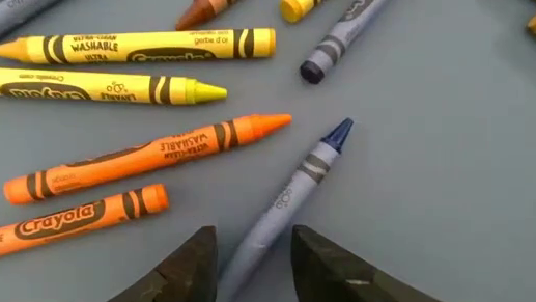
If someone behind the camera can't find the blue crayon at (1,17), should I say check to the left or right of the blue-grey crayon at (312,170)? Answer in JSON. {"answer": "left"}
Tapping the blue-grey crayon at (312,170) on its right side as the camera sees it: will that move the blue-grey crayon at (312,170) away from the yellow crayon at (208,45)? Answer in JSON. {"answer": "no"}
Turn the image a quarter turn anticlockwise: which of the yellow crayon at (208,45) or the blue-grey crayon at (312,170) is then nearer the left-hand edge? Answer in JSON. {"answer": "the yellow crayon"}
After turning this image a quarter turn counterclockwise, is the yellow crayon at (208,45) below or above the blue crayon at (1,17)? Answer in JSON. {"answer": "above"}
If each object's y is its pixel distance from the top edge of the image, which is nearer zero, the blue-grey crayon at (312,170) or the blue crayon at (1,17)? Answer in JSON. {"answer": "the blue crayon"}
